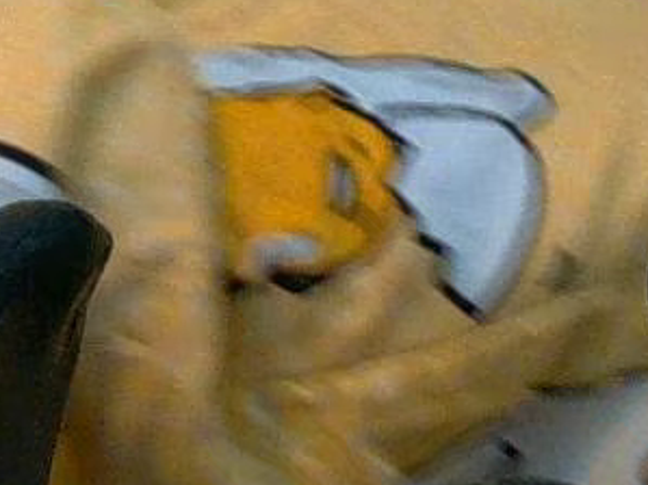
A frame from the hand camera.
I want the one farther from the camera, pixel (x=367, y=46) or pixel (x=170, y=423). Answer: pixel (x=367, y=46)
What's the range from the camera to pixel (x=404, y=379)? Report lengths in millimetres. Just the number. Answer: 420
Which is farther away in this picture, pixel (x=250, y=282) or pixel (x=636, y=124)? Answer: pixel (x=636, y=124)
